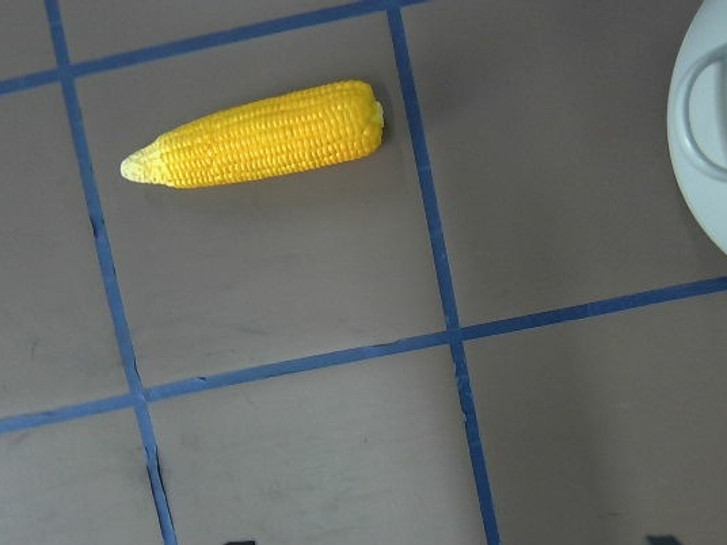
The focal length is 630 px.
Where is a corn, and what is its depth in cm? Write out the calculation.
Position in the image: (324, 125)
Endpoints: (120, 172), (381, 112)
Apparent span = √((381 − 120)² + (172 − 112)²) = 268 px
Real span ≈ 18.7 cm
Distance = focal length × real span ÷ apparent span = 630 × 18.7 ÷ 268 = 44.0 cm
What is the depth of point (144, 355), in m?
0.470
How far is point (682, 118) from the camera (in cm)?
32.1
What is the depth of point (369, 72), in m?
0.448
